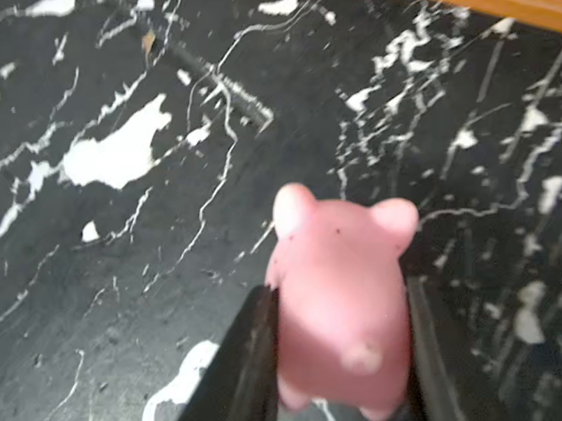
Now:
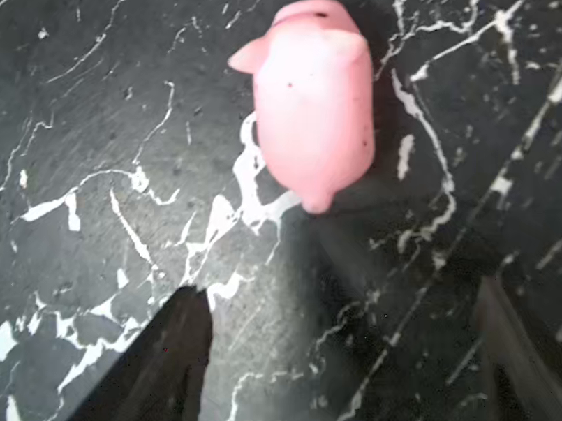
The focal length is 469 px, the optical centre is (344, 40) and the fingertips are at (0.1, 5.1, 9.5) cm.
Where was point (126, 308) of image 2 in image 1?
out of view
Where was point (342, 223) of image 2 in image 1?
out of view
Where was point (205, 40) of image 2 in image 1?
[122, 304]
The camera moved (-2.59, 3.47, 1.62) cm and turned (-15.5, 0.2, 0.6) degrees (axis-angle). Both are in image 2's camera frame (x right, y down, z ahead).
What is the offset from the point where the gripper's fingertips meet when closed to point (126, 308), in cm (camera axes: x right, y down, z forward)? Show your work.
In image 1: out of view, so can't triangulate
Depth by eye ≈ 13.1 cm
Right of the camera ≈ -6.1 cm
Down from the camera ≈ 7.0 cm
Offset = (right, down, depth) - fingertips = (-6.1, 7.0, 13.1) - (0.1, 5.1, 9.5) = (-6.2, 1.9, 3.6) cm
Between the fingers? no
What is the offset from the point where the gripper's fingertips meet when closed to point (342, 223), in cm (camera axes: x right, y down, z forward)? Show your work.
In image 1: out of view, so can't triangulate
Depth by eye ≈ 12.6 cm
Right of the camera ≈ -0.1 cm
Down from the camera ≈ 4.6 cm
Offset = (right, down, depth) - fingertips = (-0.1, 4.6, 12.6) - (0.1, 5.1, 9.5) = (-0.2, -0.5, 3.1) cm
Between the fingers? no
